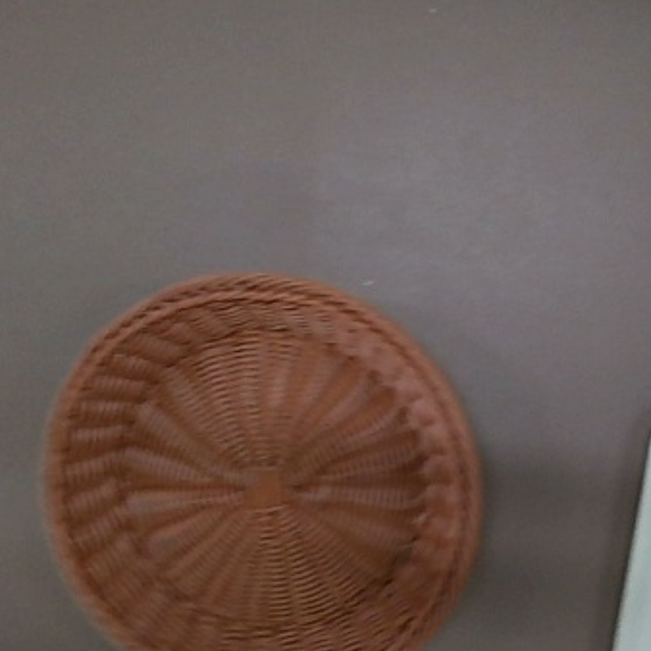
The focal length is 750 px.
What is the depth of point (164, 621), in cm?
53.3
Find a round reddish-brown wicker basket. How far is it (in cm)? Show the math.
Position in the image: (264, 467)
Edges: (47, 489), (480, 489)
Apparent span = 480 - 47 = 433 px
Real span ≈ 28.9 cm
Depth = focal length × real span / apparent span = 750 × 28.9 / 433 = 50.1 cm
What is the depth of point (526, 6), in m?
0.485
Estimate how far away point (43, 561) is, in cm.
56.3
